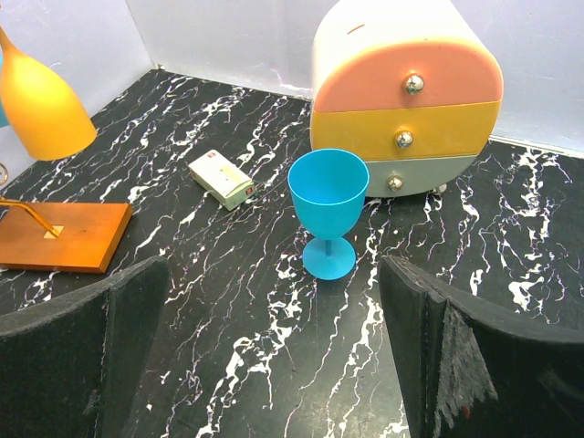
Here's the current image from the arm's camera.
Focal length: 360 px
Operator: width of the small white box? No need to be exact.
Robot: 6 centimetres
Operator: From the camera, how far is the small white box? No need to be exact.
Robot: 56 centimetres
Operator: What's the depth to the blue goblet at (327, 178)? No need to be exact.
Robot: 42 centimetres
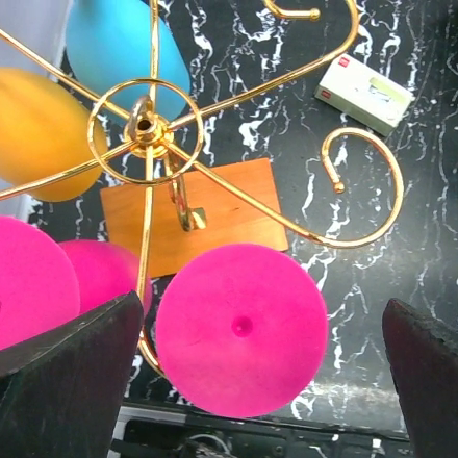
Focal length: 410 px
Operator: From the camera, how far is the small white box? No need to be exact.
Robot: 51 centimetres
